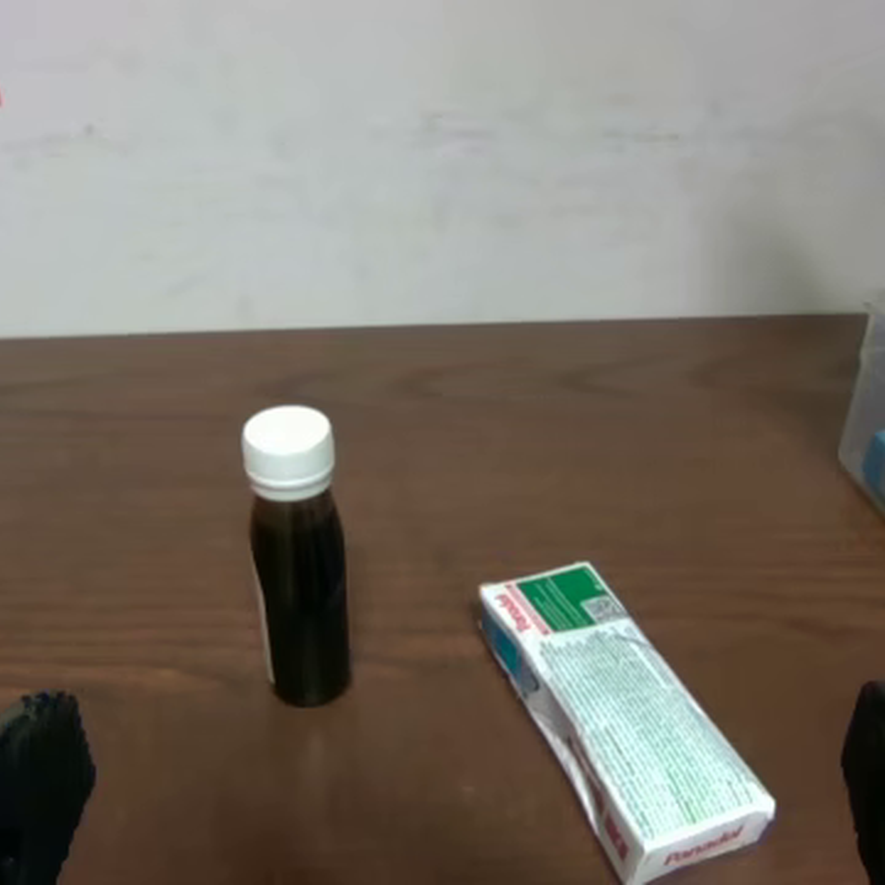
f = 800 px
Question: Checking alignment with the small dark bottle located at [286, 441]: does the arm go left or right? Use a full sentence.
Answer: To grasp the small dark bottle located at [286, 441], the jaws have to slide left.

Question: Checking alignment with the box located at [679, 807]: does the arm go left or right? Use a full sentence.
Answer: To grasp the box located at [679, 807], the jaws have to slide right.

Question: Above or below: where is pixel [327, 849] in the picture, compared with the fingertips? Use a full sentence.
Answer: In the picture, pixel [327, 849] is below the fingertips.

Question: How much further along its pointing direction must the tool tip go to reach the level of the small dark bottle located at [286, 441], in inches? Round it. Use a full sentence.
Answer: Projected onto the approach axis, the distance from the fingertips to the small dark bottle located at [286, 441] comes to 6 inches.

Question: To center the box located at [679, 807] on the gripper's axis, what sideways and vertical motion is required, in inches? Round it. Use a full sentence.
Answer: To line the gripper up with the box located at [679, 807] in its own frame, it should move 3 inches to the right and 5 inches down.

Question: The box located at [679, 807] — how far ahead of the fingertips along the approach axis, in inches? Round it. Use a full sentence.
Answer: Counting only the direction the gripper points, the box located at [679, 807] is ahead of the jaw tips by 4 inches.

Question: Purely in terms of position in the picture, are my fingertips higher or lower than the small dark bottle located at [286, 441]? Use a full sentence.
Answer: In the picture, the fingertips appear lower than the small dark bottle located at [286, 441].

